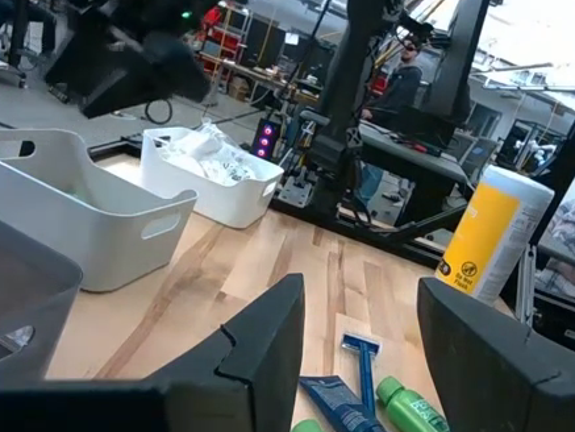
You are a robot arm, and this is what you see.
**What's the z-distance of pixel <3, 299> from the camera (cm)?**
Somewhere near 31.4 cm.

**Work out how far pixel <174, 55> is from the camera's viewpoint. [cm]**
I'd say 36.2 cm.

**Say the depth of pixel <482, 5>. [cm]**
Looks like 104.8 cm.

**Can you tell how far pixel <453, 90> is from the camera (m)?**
I'd say 1.168 m.

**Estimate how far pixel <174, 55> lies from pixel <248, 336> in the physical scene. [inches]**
About 13.3 in apart.

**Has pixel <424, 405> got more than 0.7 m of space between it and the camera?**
no

